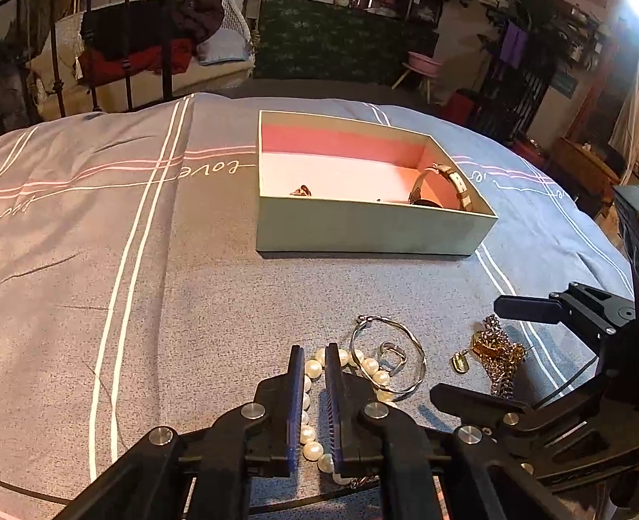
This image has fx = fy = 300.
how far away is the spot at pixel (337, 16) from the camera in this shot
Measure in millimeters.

1917 millimeters.

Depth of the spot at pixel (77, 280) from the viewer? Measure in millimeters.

175 millimeters.

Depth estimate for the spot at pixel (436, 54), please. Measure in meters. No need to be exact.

2.54 meters.

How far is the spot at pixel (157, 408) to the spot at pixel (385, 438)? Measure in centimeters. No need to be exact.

12 centimeters.

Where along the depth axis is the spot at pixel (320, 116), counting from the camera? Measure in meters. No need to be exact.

0.29 meters.

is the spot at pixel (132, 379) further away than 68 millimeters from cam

Yes.

